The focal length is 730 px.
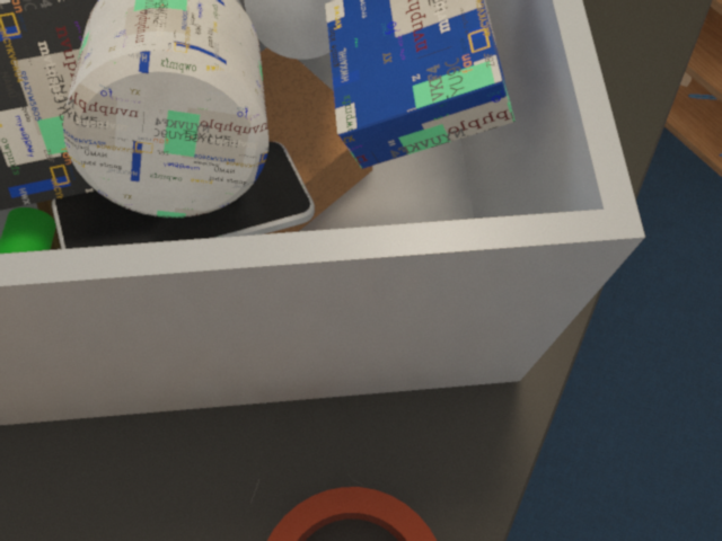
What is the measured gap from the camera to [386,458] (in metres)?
0.457

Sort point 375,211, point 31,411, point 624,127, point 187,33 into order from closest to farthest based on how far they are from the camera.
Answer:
point 187,33, point 31,411, point 375,211, point 624,127

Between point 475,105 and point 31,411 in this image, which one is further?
point 31,411

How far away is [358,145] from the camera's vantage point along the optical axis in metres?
0.339

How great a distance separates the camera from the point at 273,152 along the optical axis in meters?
0.460

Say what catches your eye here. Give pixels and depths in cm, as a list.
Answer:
- box [413, 74]: 32.9 cm
- jar [168, 105]: 30.5 cm

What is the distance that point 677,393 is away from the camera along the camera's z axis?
55.17 inches

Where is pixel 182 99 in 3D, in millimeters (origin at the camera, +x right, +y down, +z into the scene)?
(-75, -71, 304)

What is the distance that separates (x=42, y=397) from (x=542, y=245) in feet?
0.962

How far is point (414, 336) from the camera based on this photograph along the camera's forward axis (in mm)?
365

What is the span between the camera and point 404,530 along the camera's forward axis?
39.5 centimetres

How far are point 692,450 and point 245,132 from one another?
4.263 feet

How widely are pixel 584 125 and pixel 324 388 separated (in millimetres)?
232

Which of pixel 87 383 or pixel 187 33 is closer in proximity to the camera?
pixel 187 33

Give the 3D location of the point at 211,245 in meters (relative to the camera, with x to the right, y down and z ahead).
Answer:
(-0.056, -0.009, 0.270)

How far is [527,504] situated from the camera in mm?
1319

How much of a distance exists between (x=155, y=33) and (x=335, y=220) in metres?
0.233

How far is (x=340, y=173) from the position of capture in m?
0.493
